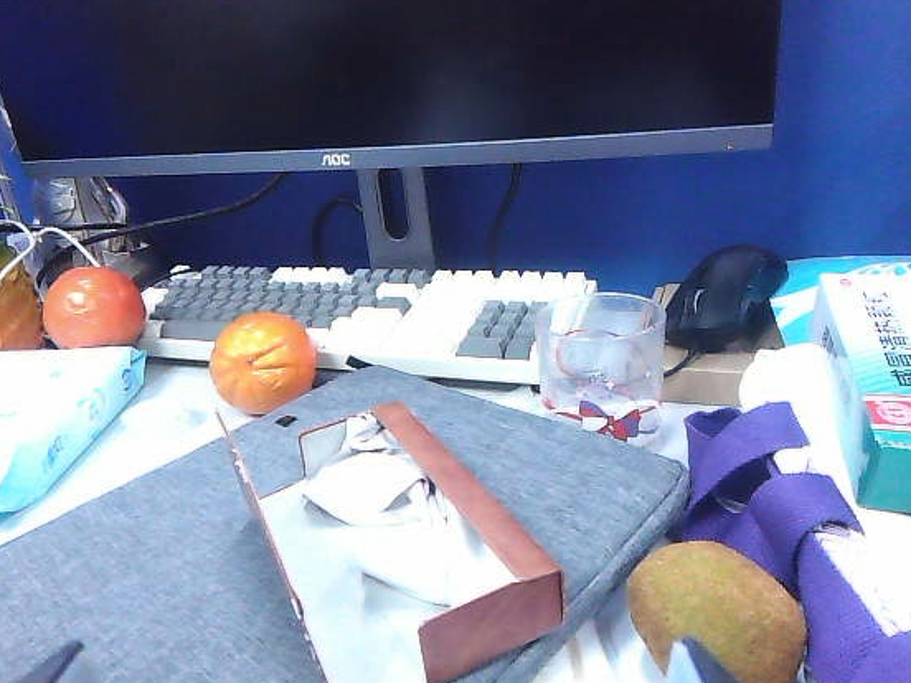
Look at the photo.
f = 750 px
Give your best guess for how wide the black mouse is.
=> About 0.07 m across.
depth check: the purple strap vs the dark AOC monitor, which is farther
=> The dark AOC monitor is more distant.
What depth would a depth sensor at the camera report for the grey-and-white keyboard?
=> The camera is 0.63 m from the grey-and-white keyboard.
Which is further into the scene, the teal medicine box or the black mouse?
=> The more distant is the black mouse.
